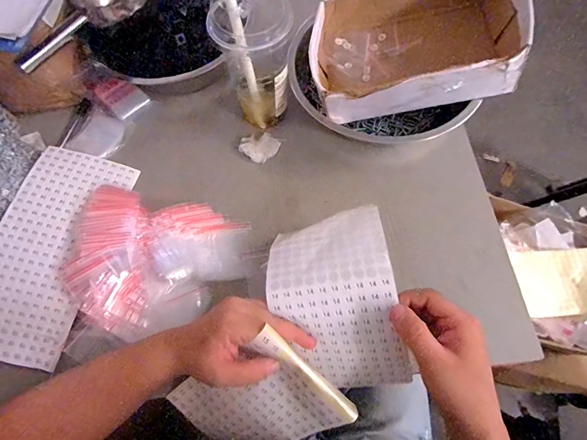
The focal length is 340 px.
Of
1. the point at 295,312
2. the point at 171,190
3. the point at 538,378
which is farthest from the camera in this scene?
the point at 538,378

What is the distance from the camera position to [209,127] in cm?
50.0

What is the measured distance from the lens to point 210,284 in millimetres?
409

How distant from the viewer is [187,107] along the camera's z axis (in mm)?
509

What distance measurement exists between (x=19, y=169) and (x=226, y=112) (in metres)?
0.275

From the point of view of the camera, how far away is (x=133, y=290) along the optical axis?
1.302 ft

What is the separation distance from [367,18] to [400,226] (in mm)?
286

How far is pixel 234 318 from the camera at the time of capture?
31.2cm

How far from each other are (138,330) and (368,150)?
1.198 ft

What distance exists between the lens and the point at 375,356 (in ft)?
1.116

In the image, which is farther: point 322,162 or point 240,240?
point 322,162

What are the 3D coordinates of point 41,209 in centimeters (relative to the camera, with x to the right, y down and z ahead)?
(-31.4, -1.3, 42.2)

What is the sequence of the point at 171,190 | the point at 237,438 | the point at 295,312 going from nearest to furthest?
the point at 295,312 < the point at 237,438 < the point at 171,190

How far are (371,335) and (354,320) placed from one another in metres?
0.022

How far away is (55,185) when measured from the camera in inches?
17.14

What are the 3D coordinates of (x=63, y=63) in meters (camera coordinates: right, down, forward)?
(-0.320, -0.217, 0.472)

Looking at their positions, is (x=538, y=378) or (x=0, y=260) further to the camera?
(x=538, y=378)

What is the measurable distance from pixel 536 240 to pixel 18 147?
34.40 inches

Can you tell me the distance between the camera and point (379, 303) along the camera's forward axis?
0.322 m

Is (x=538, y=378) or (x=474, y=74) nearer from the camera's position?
(x=474, y=74)

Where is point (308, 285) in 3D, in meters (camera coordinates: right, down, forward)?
(0.015, 0.065, 0.339)

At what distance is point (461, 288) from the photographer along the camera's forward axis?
1.301 feet

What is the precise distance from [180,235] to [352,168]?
24.3 centimetres
